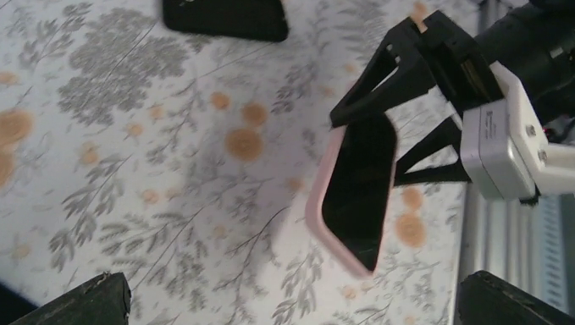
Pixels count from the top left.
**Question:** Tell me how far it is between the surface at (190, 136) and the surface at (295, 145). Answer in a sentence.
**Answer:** I get 11.1 cm.

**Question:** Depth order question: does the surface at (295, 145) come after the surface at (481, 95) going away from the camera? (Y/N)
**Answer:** Y.

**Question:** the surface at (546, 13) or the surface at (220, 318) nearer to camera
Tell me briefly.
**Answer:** The surface at (546, 13), I think.

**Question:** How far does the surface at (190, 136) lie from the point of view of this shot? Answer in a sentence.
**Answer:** It's roughly 36.1 cm from the lens.

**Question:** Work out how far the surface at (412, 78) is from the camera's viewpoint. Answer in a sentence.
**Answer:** Its depth is about 22.3 cm.

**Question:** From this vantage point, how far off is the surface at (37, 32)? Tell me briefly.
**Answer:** About 35.2 cm.

